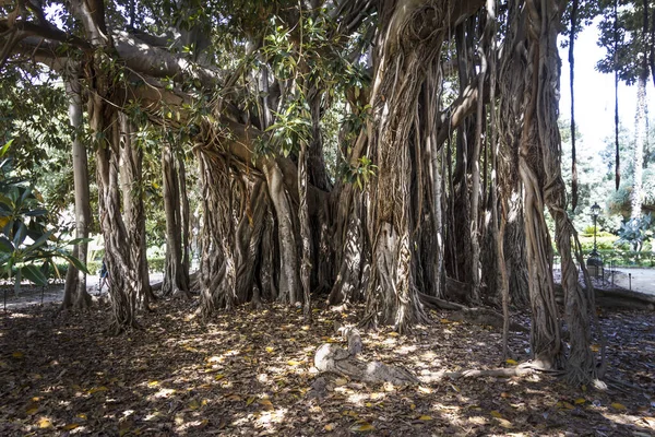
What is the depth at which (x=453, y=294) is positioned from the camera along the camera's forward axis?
629cm

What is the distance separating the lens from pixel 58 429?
2.99 metres

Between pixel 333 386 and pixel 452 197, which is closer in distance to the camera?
pixel 333 386

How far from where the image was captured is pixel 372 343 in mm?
4316

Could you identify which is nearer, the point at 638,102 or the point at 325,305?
the point at 325,305

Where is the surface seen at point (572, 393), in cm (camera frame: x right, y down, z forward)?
(154, 110, 310)

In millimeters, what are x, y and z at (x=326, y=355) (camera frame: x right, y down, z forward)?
(-4, 1013, 3646)

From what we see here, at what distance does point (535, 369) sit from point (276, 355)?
2.00 meters

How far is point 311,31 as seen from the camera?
3.92 m

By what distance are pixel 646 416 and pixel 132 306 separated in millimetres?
4560

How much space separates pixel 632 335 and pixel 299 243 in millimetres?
3836

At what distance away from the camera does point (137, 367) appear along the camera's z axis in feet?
13.3

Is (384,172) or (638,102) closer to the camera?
(384,172)

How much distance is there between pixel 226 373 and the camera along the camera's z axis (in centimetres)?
376

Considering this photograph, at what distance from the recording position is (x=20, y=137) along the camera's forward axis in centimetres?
624

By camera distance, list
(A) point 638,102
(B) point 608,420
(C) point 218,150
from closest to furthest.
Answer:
(B) point 608,420
(C) point 218,150
(A) point 638,102

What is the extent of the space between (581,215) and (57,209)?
23.9 metres

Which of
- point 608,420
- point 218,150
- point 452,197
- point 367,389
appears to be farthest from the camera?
point 452,197

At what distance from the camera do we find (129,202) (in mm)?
6887

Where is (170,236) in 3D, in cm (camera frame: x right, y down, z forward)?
(-257, 30, 809)

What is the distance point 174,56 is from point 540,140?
4721 millimetres

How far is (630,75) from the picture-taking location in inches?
322

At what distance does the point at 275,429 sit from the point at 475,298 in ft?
13.0
